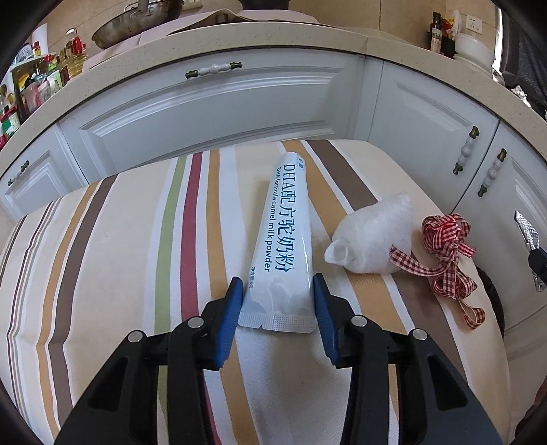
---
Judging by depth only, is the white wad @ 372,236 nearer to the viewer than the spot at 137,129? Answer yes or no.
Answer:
yes
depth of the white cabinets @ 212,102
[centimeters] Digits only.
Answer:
39.4
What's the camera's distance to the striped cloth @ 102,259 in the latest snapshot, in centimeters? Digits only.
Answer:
13.7
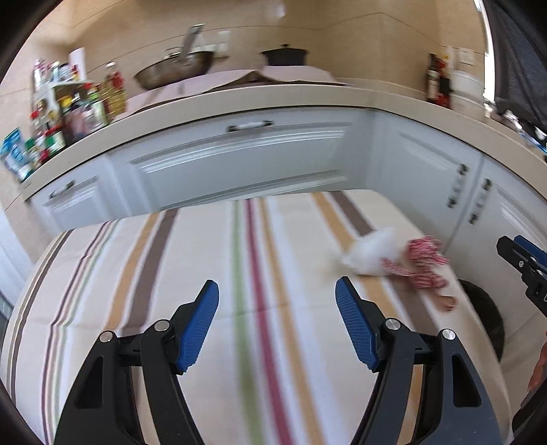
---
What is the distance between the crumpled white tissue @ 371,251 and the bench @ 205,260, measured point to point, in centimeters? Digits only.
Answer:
18.8
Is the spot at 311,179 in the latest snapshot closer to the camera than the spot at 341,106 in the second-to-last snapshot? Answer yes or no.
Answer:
no
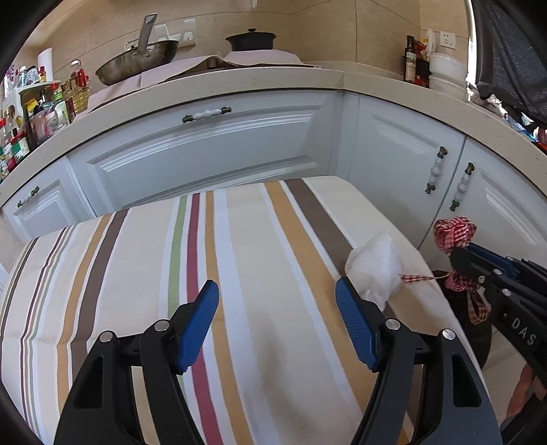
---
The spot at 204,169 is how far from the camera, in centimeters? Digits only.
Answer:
52.8
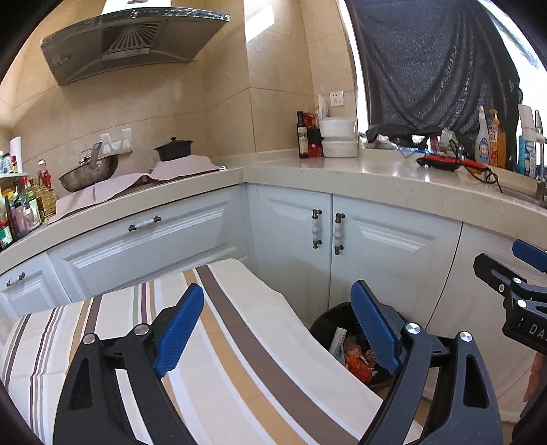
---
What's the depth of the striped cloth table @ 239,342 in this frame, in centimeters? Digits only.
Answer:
26.5
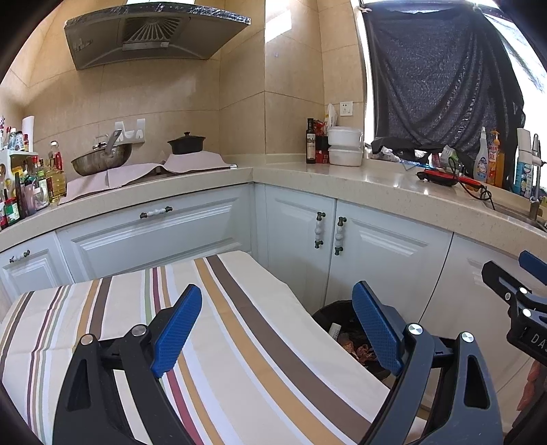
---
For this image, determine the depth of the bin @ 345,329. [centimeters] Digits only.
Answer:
59.1
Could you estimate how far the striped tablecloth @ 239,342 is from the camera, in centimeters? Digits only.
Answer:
26.8
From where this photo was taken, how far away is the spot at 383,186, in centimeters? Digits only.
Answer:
44.0
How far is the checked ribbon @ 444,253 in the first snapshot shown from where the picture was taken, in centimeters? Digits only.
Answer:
11.4
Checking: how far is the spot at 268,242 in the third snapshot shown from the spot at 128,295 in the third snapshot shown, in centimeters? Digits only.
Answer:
16.3
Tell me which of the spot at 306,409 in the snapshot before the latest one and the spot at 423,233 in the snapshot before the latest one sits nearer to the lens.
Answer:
spot at 306,409 in the snapshot before the latest one
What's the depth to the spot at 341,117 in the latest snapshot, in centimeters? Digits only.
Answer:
104.6
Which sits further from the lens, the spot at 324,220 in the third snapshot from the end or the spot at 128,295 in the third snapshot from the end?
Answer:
spot at 324,220 in the third snapshot from the end
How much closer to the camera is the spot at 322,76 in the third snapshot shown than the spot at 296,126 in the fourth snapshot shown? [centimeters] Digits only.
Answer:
55.1
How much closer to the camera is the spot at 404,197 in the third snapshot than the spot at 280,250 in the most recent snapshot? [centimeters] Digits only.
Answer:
37.0
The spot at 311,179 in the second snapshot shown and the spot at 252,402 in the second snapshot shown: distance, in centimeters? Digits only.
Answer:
63.9
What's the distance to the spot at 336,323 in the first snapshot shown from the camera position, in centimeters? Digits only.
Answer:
7.8
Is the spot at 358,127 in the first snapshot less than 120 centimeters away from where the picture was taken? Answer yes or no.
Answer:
yes
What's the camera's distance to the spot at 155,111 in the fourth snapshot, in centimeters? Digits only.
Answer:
92.6
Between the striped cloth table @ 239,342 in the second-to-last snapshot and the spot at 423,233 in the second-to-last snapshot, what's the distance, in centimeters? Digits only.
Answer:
42.1
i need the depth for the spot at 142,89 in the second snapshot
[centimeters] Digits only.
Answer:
52.4
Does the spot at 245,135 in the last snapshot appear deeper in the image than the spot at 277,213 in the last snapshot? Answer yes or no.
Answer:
yes
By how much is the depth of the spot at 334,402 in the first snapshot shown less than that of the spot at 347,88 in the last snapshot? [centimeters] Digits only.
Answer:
86.6
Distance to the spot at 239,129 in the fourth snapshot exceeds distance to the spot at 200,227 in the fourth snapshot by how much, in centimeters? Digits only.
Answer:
19.4
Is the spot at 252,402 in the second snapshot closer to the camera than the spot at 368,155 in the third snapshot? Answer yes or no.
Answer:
yes
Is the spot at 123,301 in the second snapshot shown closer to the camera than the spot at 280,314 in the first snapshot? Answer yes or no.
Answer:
no
